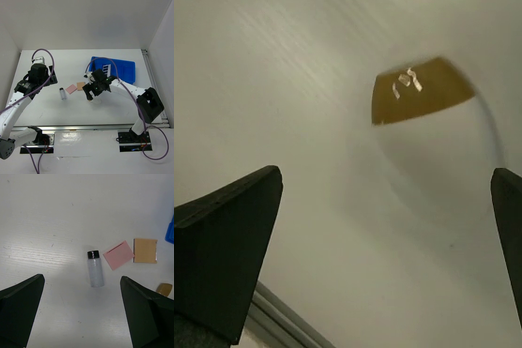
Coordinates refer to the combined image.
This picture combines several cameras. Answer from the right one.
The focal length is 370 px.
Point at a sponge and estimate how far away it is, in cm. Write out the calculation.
Position in the image: (419, 93)
Edge pixels: (379, 162), (498, 143)
Span in pixels = sqrt((498 - 379)^2 + (162 - 143)^2) = 121 px
Real span: about 7.0 cm
Depth = focal length * real span / span in pixels = 370 * 7.0 / 121 = 21.4 cm
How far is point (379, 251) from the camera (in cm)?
24.4
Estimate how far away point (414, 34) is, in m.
0.191
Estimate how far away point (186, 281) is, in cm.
8.5
